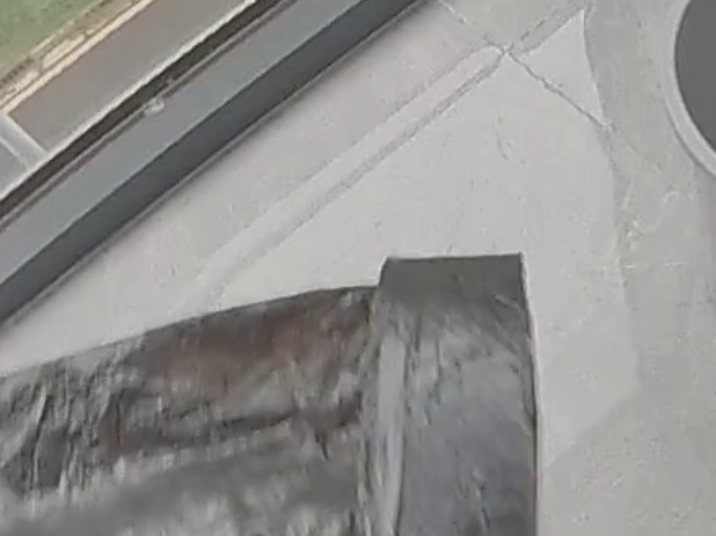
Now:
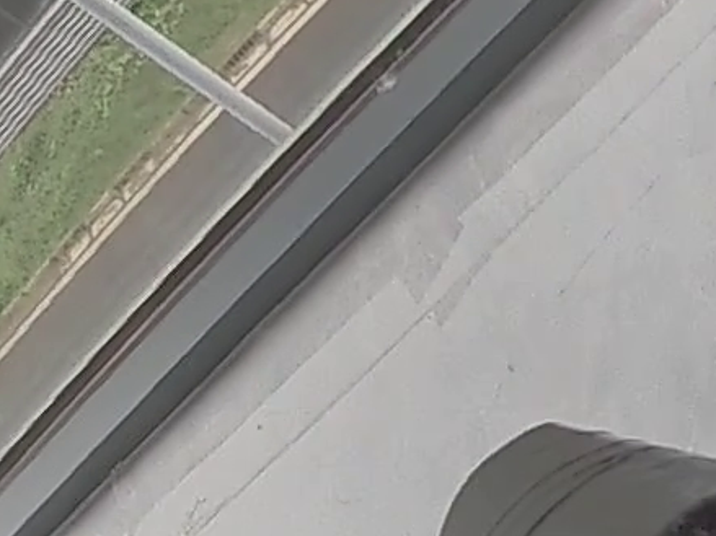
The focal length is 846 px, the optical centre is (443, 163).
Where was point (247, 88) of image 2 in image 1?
[12, 112]
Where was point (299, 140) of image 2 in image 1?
[53, 160]
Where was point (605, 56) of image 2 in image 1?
[350, 108]
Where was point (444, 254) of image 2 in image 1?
[182, 273]
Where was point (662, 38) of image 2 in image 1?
[402, 98]
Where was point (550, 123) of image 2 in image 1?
[293, 162]
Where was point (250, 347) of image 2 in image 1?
out of view
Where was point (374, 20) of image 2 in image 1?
[144, 49]
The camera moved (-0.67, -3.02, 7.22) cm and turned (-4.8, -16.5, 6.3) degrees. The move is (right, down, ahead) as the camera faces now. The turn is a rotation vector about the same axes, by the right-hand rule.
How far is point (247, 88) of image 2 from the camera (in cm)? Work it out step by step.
Match in image 1: (12, 112)
Lens distortion: too large to triangulate
Depth ≈ 73.3 cm
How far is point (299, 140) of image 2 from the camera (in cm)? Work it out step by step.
Match in image 1: (53, 160)
Lens distortion: too large to triangulate
Depth ≈ 79.3 cm
